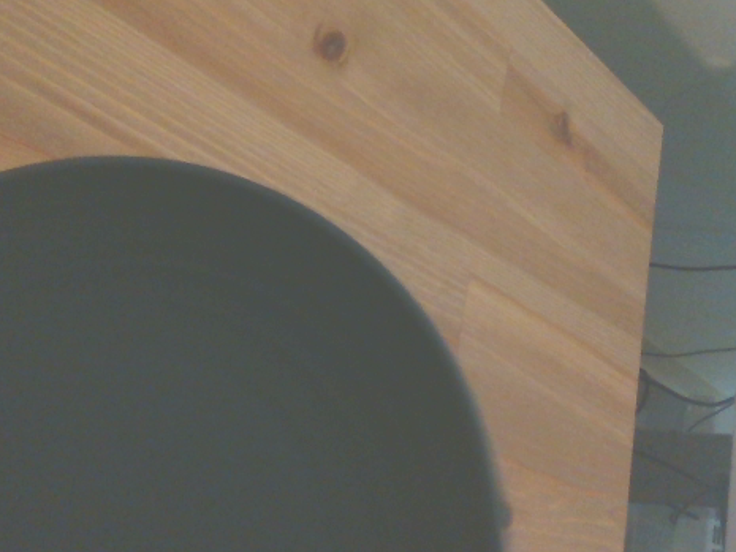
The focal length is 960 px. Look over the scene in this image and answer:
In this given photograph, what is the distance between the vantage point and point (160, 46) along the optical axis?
35.7 cm

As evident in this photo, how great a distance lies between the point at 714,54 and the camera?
103.3cm

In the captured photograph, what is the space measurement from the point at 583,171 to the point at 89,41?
1.112 ft

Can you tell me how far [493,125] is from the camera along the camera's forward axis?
51.6cm

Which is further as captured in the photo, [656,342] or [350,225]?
[656,342]

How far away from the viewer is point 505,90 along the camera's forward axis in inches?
20.77

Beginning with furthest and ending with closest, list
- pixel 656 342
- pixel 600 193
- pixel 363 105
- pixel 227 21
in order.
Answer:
1. pixel 656 342
2. pixel 600 193
3. pixel 363 105
4. pixel 227 21

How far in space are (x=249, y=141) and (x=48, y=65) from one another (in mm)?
89

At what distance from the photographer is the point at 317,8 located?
1.383 feet

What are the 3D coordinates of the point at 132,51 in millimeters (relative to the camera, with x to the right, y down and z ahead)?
(-86, -82, 347)

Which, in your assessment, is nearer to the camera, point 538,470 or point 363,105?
point 363,105

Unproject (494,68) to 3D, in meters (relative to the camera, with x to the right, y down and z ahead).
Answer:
(0.069, -0.113, 0.521)

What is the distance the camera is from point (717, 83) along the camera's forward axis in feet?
3.54

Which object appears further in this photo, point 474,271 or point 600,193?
point 600,193

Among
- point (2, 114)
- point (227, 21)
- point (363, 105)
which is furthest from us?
point (363, 105)

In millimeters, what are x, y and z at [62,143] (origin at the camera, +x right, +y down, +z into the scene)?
(-104, -45, 323)

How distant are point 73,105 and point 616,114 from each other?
396 mm

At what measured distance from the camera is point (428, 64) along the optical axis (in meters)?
0.48

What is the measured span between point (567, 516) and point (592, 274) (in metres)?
0.14

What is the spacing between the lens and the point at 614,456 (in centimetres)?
58.3

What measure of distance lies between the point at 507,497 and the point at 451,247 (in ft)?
0.43

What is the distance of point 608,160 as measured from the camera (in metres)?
0.61

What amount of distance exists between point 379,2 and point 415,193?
93mm
